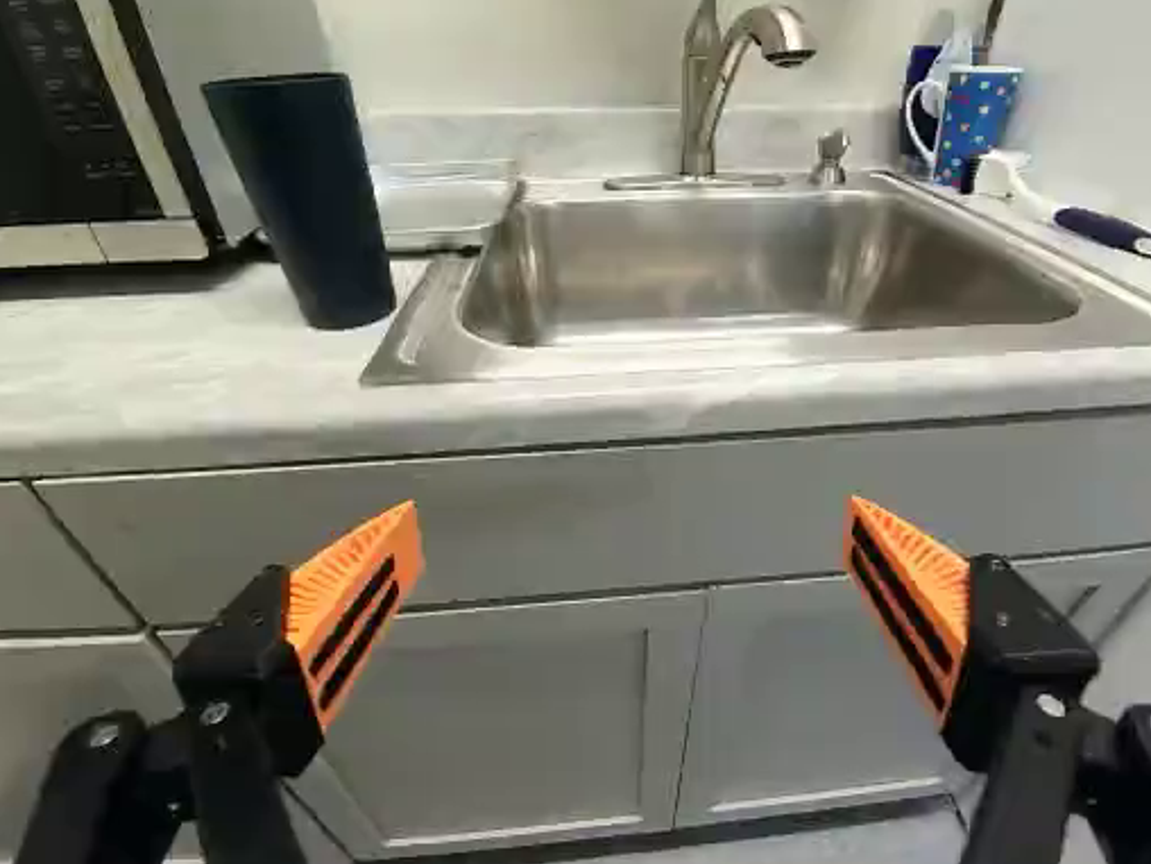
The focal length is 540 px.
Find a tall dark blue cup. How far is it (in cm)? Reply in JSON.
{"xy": [311, 202], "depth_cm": 36.6}
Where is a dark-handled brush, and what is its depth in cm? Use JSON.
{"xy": [1120, 232], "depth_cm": 53.3}
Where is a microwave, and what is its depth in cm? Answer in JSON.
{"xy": [19, 55], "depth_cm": 36.3}
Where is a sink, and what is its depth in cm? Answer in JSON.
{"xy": [764, 275], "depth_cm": 78.4}
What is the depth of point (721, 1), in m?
0.74
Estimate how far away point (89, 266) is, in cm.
51.4
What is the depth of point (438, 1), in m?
0.71
